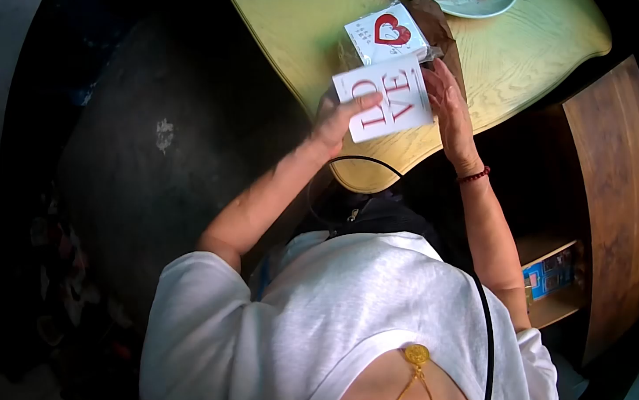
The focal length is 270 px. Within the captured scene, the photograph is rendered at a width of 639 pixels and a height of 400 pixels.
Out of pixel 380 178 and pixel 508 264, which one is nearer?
pixel 508 264

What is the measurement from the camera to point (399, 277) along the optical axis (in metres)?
0.250

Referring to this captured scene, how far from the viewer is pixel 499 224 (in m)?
0.311

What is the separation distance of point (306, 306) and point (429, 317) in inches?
4.49

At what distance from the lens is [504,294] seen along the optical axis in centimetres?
28.0

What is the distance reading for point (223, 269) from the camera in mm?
270

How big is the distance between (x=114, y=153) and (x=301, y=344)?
222.8cm

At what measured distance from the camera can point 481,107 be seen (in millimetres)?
437

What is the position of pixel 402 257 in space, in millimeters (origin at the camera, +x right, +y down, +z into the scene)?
(85, 61, 269)

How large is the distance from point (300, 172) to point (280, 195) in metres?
0.041

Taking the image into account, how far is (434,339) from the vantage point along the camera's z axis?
0.203 metres

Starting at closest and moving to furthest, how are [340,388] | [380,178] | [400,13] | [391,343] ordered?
[340,388], [391,343], [400,13], [380,178]

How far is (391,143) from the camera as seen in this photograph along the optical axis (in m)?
0.497

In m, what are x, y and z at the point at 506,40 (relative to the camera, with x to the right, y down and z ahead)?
(0.386, -0.316, 0.384)

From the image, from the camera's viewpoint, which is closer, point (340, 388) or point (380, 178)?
point (340, 388)

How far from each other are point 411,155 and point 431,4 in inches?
11.64

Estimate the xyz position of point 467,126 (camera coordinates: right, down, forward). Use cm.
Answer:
(18.6, -8.8, 29.5)

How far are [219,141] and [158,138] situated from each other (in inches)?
20.58

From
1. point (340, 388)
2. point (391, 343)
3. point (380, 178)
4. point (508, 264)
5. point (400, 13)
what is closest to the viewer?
point (340, 388)

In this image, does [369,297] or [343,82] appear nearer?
[369,297]

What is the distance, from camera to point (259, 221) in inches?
14.28

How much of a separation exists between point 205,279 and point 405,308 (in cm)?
19.0

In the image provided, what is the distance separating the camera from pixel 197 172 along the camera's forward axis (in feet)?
5.056
